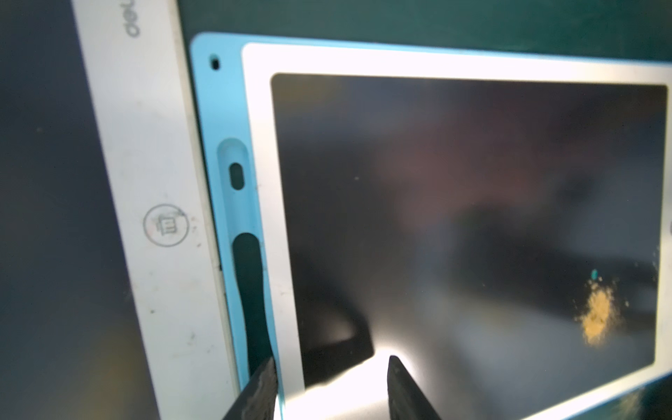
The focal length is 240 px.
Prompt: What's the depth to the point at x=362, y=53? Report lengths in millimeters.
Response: 87 mm

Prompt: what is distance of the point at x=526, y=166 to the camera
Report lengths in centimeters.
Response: 10.9 cm

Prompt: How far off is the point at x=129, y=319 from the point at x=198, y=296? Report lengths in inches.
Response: 0.9 in

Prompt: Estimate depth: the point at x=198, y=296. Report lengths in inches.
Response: 3.3 in

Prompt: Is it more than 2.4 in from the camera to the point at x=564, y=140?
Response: Yes

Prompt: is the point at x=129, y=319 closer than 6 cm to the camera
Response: No

